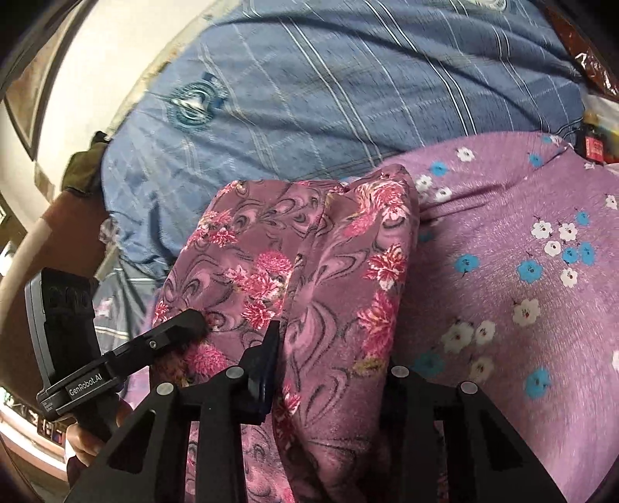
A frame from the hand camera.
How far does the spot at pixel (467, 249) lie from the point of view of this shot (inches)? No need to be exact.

roughly 8 inches

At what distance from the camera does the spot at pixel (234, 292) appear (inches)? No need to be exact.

roughly 6 inches

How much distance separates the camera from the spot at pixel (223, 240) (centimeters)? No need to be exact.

roughly 18 centimeters

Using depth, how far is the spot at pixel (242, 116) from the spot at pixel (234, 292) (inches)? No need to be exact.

roughly 12 inches

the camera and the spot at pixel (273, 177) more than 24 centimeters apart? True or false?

true

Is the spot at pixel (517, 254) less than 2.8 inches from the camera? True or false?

false

